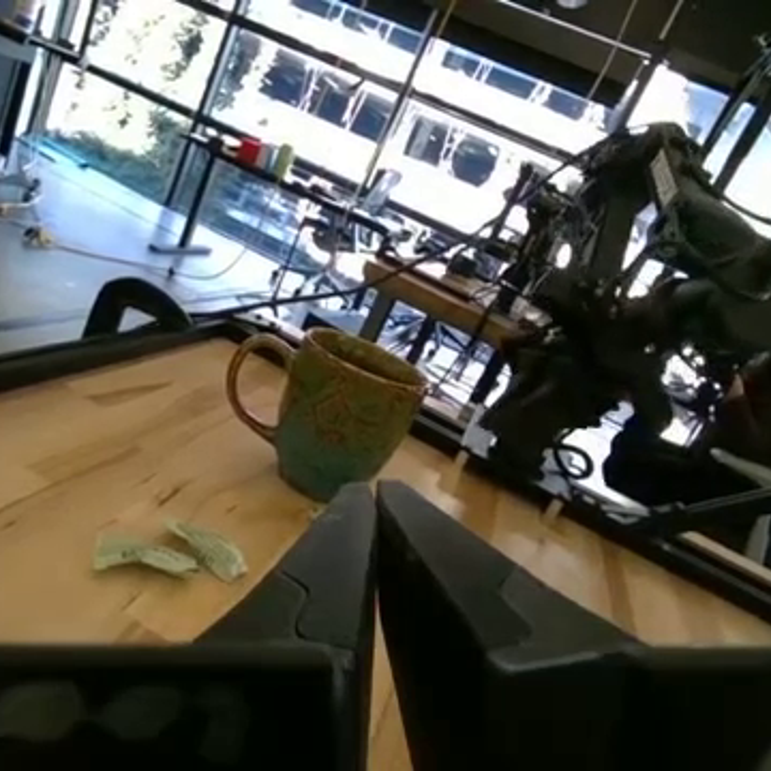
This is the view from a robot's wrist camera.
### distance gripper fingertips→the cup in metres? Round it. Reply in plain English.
0.39 m.

